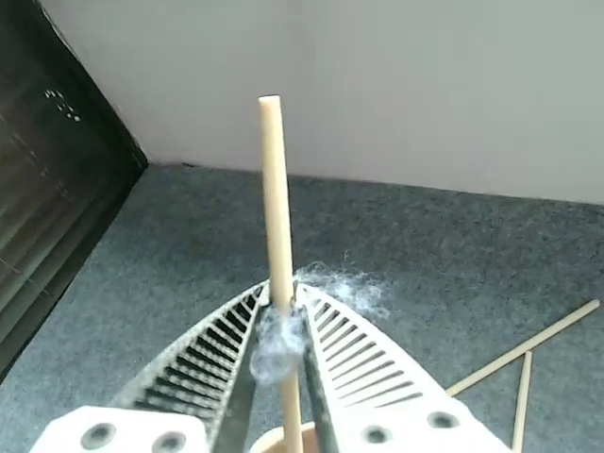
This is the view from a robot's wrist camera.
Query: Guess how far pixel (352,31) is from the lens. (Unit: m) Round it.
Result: Close to 0.33m.
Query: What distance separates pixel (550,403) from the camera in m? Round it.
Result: The camera is 0.30m from pixel (550,403).
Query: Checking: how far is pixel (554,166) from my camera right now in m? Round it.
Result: The camera is 0.37m from pixel (554,166).
